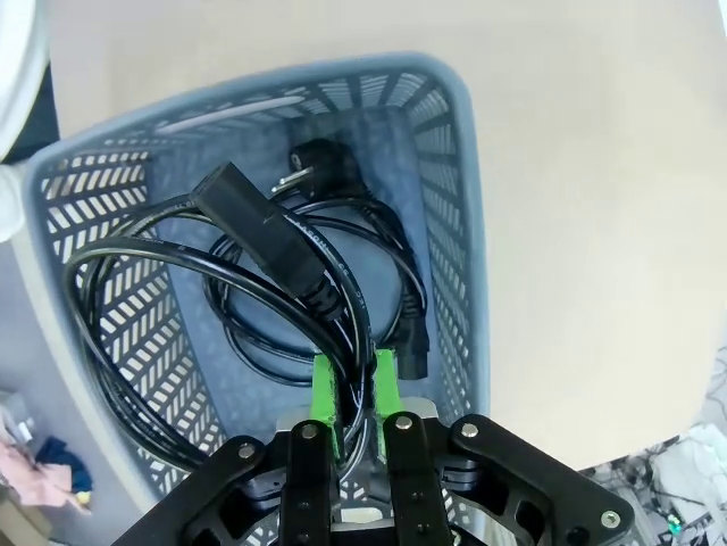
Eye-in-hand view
Give me the depth of the surface at <543, 494>. (in centimetres) Answer in JSON.
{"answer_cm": 7.9}

Camera distance of the surface at <534, 216>, in centimetres? Answer in JSON.
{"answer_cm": 28.8}

For this image, determine the depth of the surface at <42, 304>. (in centimetres) Answer in JSON.
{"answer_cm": 130.6}

Which is farther out, the surface at <578, 524> or the surface at <501, 237>? Answer in JSON.
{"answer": "surface at <501, 237>"}

How far away does the surface at <391, 333> sit from the point where this was shot, in centimetres? Answer in JSON.
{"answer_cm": 30.3}

